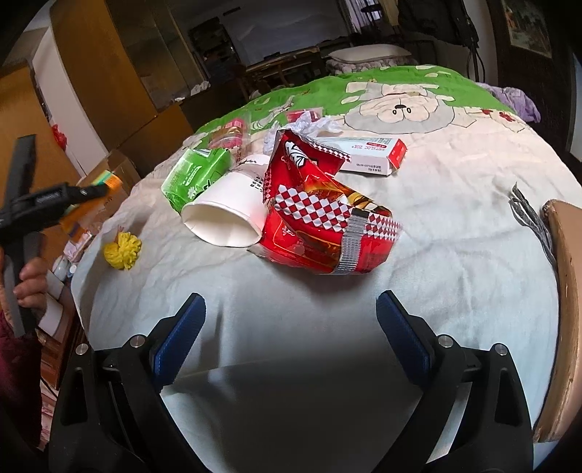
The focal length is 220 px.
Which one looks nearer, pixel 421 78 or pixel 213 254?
pixel 213 254

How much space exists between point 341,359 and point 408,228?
0.295 feet

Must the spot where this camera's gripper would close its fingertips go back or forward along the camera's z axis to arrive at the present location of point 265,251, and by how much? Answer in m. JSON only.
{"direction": "forward", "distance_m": 0.023}

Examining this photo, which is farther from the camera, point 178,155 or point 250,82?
point 250,82

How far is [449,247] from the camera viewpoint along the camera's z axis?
0.11 meters

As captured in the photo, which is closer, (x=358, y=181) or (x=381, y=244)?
(x=381, y=244)

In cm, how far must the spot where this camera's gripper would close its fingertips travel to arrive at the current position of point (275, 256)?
2.7

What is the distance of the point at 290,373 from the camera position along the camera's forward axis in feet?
0.32

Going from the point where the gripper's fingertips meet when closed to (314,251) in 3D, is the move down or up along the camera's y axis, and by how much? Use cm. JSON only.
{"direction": "up", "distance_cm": 2.8}

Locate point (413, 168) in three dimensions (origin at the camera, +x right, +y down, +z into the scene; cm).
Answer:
(10.6, -5.6, 17.0)

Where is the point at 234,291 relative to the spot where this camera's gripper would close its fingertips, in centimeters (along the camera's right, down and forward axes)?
(-4.1, 0.4, 1.7)

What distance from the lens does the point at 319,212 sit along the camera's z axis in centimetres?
8.9

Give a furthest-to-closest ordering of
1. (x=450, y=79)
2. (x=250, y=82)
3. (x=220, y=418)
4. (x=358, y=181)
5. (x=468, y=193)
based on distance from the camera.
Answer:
1. (x=250, y=82)
2. (x=450, y=79)
3. (x=358, y=181)
4. (x=468, y=193)
5. (x=220, y=418)

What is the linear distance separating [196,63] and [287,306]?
2.40m

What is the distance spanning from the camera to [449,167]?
0.509 feet

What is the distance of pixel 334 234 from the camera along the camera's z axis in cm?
8.9

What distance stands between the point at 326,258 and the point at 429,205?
0.10 m

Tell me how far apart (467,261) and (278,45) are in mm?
4039

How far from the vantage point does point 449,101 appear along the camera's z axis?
24.8 cm

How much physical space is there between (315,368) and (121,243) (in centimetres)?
27.0

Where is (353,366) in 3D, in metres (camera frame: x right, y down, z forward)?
(0.029, 0.063, 0.089)

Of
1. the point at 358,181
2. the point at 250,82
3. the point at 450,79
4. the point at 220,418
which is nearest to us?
the point at 220,418

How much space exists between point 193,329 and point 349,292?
0.08 m

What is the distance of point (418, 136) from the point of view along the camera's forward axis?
204mm

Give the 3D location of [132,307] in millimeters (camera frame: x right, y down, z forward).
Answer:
(-160, 75, 174)

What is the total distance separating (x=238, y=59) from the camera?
9.480 feet

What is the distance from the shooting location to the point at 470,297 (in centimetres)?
8.5
